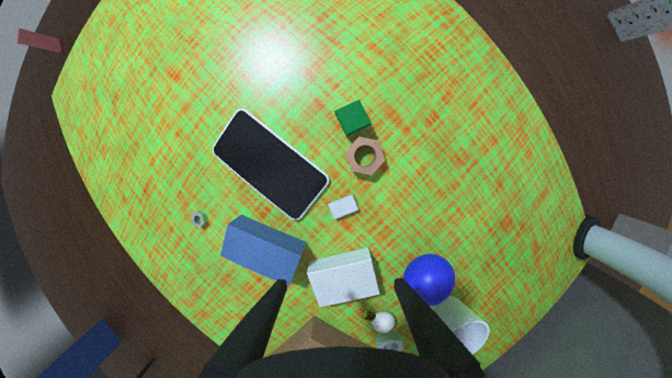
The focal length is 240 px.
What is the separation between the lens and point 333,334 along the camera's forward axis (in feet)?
0.987

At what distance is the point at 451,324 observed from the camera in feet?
0.793

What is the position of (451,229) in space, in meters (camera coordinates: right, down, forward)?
(0.152, 0.054, 0.290)

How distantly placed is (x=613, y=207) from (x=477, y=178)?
2.289 m

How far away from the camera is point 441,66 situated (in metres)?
0.255

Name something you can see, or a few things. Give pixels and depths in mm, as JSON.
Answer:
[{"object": "block", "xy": [343, 277], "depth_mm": 266}, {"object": "nut", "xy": [374, 164], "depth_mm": 258}, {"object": "ball", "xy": [431, 277], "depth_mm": 239}, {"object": "bulb", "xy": [379, 320], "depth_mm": 288}, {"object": "phone", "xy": [270, 164], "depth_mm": 272}, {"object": "cube", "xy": [352, 117], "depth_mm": 242}]

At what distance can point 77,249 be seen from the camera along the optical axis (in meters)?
1.184

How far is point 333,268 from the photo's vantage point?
264 mm

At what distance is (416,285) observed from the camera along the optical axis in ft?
0.805

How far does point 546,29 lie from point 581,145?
79.3 cm

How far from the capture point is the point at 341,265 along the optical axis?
0.265m

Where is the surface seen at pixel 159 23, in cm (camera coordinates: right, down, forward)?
(-28.3, -26.1, 24.5)

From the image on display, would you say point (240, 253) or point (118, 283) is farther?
point (118, 283)

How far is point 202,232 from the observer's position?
298 mm

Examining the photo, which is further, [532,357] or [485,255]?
[532,357]

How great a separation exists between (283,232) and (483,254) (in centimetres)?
28.5

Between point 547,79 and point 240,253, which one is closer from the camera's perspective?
point 240,253

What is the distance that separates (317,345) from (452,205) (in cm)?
25.4
